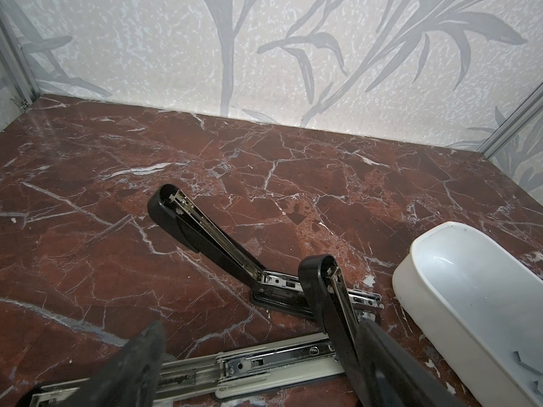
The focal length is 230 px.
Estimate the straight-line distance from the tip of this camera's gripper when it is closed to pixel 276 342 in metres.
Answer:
0.15

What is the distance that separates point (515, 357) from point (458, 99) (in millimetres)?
575

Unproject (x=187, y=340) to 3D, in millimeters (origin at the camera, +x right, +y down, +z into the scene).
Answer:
(-85, 128, 225)

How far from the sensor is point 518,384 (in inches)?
8.42

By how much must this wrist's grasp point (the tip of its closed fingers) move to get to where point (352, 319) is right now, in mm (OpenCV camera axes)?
(71, 38, 96)

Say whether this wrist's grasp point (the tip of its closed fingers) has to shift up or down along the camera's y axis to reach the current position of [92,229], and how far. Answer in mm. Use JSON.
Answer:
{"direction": "up", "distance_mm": 21}

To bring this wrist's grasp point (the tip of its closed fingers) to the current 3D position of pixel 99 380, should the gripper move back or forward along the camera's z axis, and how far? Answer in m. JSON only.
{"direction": "back", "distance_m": 0.033}

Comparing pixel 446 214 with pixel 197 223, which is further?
pixel 446 214

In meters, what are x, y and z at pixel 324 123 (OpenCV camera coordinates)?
(0.137, -0.197, 0.609)

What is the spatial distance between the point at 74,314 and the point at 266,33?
0.52m

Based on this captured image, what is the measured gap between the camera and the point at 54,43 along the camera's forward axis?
15.76 inches

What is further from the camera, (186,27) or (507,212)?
(507,212)

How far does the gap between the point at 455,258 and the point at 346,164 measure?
24.0cm

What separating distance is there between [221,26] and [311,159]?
0.976 feet

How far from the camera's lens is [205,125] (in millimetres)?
472

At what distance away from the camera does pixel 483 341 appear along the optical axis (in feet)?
0.76

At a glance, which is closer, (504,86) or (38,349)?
(38,349)

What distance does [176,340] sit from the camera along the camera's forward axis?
22.2cm

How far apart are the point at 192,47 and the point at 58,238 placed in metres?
0.39

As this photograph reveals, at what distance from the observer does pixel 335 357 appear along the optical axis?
237 mm

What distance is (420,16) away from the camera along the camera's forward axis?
482 mm

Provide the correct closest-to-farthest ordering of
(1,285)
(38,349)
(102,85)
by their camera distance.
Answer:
1. (38,349)
2. (1,285)
3. (102,85)

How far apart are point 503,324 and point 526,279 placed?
2.53 inches

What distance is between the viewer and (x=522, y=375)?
0.29 meters

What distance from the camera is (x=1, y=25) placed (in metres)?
0.36

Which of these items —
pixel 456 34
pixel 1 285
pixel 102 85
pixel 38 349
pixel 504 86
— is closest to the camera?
pixel 38 349

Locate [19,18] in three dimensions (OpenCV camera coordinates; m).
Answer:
(-0.434, -0.299, 0.369)
